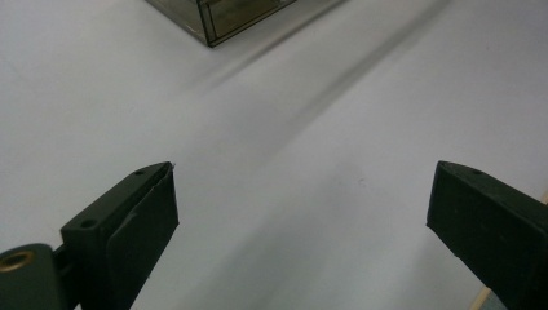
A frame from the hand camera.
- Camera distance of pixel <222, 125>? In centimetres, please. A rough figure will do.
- 18 centimetres
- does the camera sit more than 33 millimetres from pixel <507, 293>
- yep
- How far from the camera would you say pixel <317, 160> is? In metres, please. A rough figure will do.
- 0.17 metres
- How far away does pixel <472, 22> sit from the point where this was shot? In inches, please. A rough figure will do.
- 9 inches
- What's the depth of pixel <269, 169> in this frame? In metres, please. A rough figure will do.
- 0.17 metres
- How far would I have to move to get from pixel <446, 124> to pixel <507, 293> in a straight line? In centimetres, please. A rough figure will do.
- 14 centimetres
